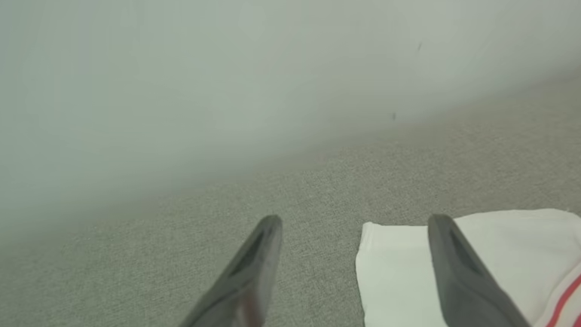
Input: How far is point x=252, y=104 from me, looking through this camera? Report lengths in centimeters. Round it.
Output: 42 centimeters
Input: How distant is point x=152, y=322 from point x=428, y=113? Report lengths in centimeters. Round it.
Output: 42 centimeters
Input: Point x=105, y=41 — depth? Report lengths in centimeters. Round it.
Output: 35 centimeters
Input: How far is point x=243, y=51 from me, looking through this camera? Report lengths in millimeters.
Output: 383 millimeters
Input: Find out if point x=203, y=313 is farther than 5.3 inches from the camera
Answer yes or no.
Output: no
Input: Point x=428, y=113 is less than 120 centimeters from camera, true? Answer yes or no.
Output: yes
